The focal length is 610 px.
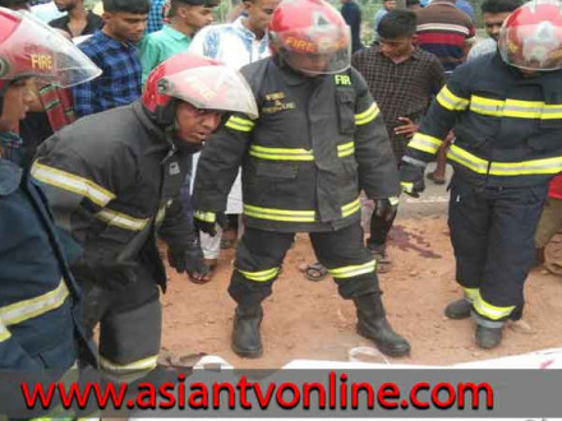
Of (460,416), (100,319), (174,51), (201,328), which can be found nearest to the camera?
(460,416)

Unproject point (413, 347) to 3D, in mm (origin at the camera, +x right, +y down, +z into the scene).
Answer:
(858, 890, 3885)

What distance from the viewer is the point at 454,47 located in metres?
6.00

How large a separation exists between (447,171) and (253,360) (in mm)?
4048

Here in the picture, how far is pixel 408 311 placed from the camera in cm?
432

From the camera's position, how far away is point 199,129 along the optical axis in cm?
255

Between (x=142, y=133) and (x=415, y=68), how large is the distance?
2.82 metres

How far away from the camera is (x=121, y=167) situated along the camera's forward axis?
2.53 m

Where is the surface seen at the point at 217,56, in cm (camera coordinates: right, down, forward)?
(-48, -118, 468)

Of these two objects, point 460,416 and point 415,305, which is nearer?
point 460,416

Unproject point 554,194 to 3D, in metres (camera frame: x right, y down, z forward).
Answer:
(2.04, -0.12, 4.42)

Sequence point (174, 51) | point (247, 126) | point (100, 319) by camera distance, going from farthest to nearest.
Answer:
point (174, 51)
point (247, 126)
point (100, 319)

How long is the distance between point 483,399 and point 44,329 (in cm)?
174

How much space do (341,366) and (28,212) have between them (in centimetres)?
160

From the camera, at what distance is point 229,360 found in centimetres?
372

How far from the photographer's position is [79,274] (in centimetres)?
261

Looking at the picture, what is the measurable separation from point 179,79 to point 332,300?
244cm

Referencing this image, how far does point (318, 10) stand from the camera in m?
3.10

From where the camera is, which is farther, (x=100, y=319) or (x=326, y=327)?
(x=326, y=327)

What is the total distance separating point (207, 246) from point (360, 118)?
178 cm

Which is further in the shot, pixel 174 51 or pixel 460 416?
pixel 174 51

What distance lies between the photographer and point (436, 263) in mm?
4994

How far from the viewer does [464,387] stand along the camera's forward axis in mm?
2596
